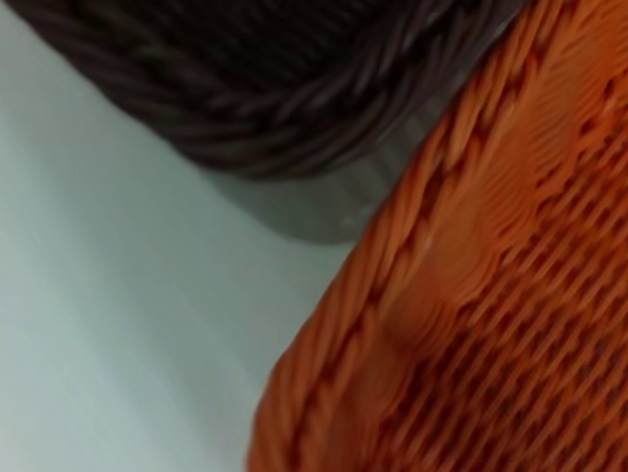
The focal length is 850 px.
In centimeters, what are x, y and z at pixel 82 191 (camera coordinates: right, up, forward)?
(-7.3, 1.4, 26.6)

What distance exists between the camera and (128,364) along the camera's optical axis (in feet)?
0.853

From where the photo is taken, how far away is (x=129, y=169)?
0.270 meters

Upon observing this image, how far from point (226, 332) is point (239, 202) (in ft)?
0.138

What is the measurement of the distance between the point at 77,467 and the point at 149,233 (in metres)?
0.074

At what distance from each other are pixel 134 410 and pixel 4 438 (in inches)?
1.48

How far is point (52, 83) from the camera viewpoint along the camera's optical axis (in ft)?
0.885

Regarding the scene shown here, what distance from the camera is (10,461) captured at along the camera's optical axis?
0.815 ft

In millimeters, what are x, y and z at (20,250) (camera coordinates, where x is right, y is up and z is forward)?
(-90, -5, 260)

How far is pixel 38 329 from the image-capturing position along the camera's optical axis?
25.7 cm

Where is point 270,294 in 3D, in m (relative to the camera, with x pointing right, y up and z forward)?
(-0.014, -0.019, 0.272)

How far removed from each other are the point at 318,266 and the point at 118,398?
0.247 feet

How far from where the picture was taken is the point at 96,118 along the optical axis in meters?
0.270

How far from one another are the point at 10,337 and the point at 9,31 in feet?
0.317

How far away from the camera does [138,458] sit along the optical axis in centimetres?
25.6

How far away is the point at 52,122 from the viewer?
268mm

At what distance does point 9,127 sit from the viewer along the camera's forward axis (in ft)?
0.870
